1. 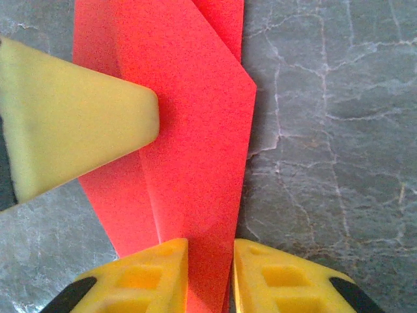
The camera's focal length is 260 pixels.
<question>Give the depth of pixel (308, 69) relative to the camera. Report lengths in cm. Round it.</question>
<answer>Close to 8 cm.</answer>
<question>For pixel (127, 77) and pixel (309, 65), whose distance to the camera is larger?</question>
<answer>The more distant is pixel (127, 77).</answer>
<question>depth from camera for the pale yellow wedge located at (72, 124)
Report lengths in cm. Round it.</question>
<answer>About 6 cm.</answer>
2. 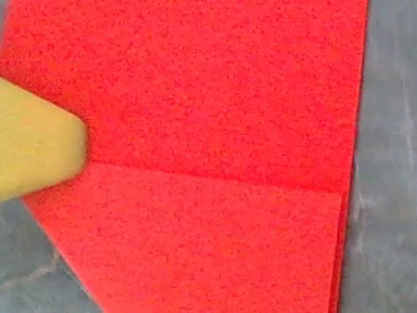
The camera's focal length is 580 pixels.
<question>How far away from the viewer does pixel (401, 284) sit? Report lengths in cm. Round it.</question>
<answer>14 cm or so.</answer>
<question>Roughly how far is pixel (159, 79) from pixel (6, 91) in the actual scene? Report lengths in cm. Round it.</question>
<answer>The distance is about 5 cm.</answer>
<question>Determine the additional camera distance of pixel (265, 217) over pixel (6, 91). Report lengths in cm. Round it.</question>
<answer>Around 2 cm, I think.</answer>
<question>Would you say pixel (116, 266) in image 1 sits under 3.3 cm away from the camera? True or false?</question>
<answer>false</answer>
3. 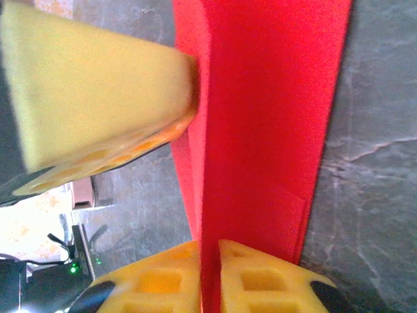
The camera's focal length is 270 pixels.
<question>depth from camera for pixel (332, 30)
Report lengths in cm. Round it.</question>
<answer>Roughly 7 cm from the viewpoint.</answer>
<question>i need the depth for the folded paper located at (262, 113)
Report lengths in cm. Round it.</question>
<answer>8 cm.</answer>
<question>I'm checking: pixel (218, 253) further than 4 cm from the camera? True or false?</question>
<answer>true</answer>
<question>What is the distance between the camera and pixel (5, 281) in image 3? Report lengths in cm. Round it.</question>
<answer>Its depth is about 33 cm.</answer>
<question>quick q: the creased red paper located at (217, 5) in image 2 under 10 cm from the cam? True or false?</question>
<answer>false</answer>
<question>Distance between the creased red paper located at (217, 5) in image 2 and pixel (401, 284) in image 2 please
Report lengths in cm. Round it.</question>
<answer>The distance is about 9 cm.</answer>
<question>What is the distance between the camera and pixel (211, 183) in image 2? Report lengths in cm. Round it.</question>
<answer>I'd say 16 cm.</answer>
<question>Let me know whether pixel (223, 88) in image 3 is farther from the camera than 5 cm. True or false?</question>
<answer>true</answer>
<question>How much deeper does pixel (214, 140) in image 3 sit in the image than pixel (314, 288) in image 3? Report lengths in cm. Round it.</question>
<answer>Pixel (214, 140) in image 3 sits 3 cm further back.</answer>
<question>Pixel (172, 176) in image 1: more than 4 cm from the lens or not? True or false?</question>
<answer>true</answer>
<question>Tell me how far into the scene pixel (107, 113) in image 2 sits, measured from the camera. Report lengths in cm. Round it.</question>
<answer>It's roughly 17 cm from the lens.</answer>
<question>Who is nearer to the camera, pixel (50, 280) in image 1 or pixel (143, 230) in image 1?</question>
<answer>Pixel (143, 230) in image 1 is closer to the camera.</answer>
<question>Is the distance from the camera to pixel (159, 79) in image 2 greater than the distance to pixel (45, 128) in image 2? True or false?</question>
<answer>true</answer>
